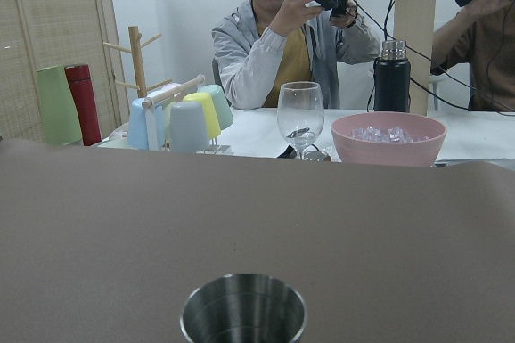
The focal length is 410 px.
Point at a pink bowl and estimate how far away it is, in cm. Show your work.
Pixel: (419, 153)
Opposite edges: (333, 135), (443, 141)
Apparent span = √((443 − 333)² + (141 − 135)²) = 110 px
Physical span ≈ 17.6 cm
Depth = focal length × physical span / apparent span = 410 × 17.6 / 110 = 65.6 cm
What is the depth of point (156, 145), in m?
0.760
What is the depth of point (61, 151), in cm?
72.1
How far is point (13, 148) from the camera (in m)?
0.750
